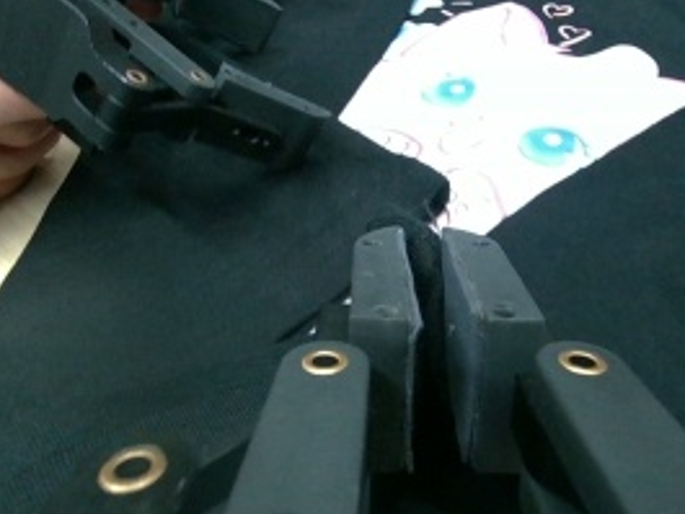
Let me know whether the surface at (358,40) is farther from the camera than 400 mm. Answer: No
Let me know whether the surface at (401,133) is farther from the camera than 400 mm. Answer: No
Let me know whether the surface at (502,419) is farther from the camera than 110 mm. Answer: No
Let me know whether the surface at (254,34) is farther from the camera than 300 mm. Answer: No
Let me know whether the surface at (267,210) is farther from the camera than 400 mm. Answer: No
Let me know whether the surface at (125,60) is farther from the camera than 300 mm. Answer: No
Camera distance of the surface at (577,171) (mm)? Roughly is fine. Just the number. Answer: 171
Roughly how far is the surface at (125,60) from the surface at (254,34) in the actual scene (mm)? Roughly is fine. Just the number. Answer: 109
